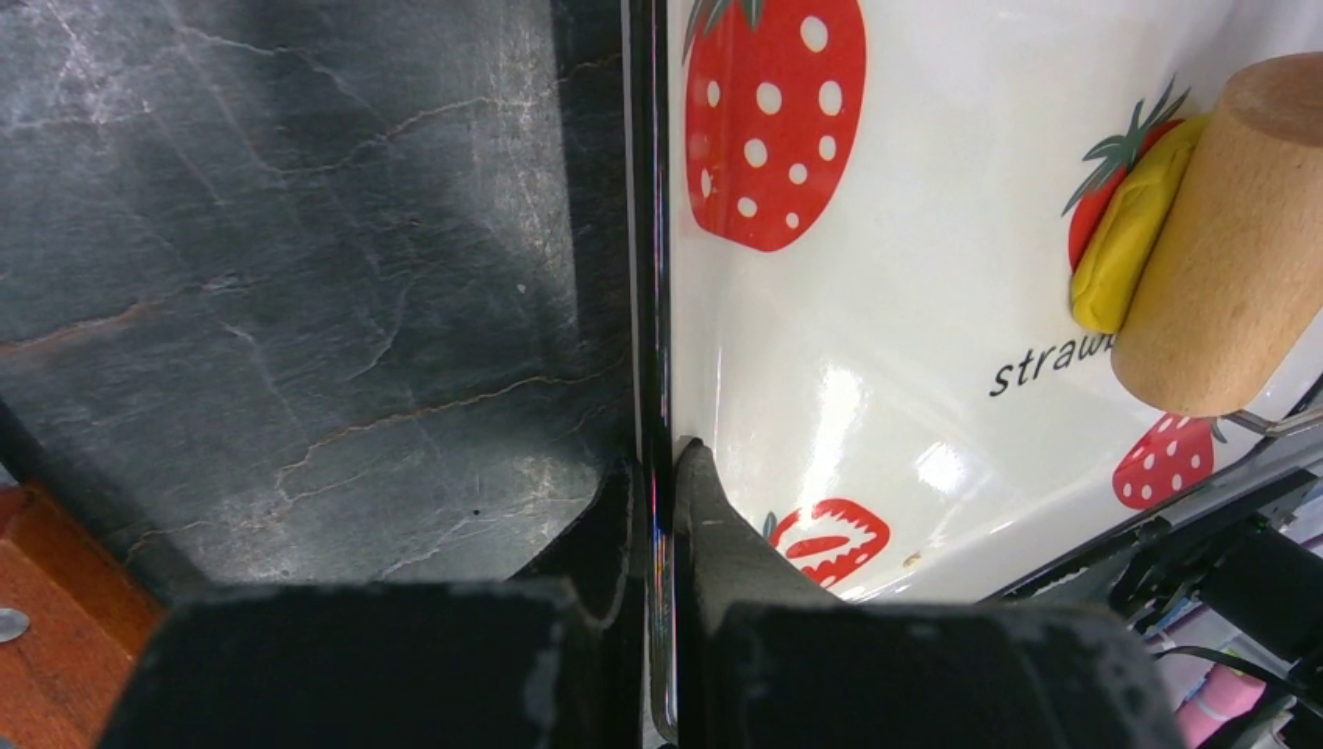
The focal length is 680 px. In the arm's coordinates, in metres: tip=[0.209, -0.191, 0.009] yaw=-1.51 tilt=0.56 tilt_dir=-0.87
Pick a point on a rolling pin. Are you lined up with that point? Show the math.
Rolling pin: at (1228, 292)
Where the gripper would land: (654, 449)
Gap right in the image ~ 0.149 m
Gap up in the image ~ 0.022 m
Image right, in the arm's axes = (cos(yaw), sin(yaw)) = (cos(-1.51), sin(-1.51)) = (0.061, -0.998)
Image up, in the arm's axes = (-sin(yaw), cos(yaw)) = (0.998, 0.061)
Move = gap right * image right + gap up * image up = 0.149 * (0.061, -0.998) + 0.022 * (0.998, 0.061) = (0.031, -0.147) m
Target = tip + move = (0.209, -0.191) + (0.031, -0.147) = (0.240, -0.338) m
Length of the move = sqrt(0.031**2 + (-0.147)**2) = 0.150 m
Lined up (within 0.02 m)? 0.150 >= 0.02, so no
